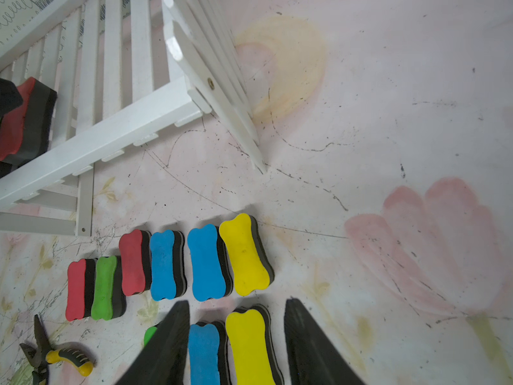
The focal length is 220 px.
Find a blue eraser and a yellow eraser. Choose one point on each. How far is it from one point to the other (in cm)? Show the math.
Blue eraser: pixel (204, 353), depth ≈ 20.8 cm
Yellow eraser: pixel (246, 346), depth ≈ 19.5 cm
Gap across the image ≈ 4.2 cm
Depth gap = 20.8 - 19.5 = 1.3 cm
Straight-line distance = √(gap across the image² + depth gap²) = √(4.2² + 1.3²) = 4.4 cm
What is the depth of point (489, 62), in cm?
19.1
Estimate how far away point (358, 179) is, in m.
0.209
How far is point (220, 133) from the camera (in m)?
0.284
